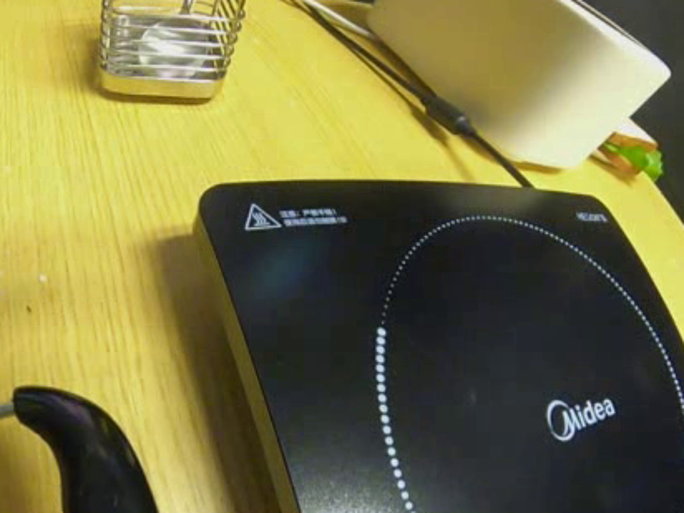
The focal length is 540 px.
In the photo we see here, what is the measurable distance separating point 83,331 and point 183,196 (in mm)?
96

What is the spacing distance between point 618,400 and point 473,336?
0.084 meters

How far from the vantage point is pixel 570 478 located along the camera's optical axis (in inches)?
6.79

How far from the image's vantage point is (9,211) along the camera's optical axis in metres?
0.215

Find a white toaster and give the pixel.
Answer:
(520, 43)

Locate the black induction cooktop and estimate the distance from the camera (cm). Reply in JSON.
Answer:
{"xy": [503, 460], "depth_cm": 16.5}

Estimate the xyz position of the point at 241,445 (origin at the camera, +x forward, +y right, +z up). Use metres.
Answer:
(0.184, -0.036, -0.080)

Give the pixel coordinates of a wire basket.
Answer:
(171,17)

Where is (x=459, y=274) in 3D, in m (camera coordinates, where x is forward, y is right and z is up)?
(0.208, 0.046, -0.006)

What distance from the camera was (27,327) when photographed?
0.600 feet

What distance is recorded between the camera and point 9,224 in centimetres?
21.1

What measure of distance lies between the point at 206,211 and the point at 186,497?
0.116 metres

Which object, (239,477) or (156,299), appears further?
(156,299)

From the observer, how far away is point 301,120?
332 mm

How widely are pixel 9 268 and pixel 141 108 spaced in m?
0.143

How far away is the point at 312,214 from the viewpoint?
198mm

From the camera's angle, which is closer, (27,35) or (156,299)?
(156,299)

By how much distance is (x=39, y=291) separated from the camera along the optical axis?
0.195 metres

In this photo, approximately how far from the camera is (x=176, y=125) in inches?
11.43

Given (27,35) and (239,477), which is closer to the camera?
(239,477)
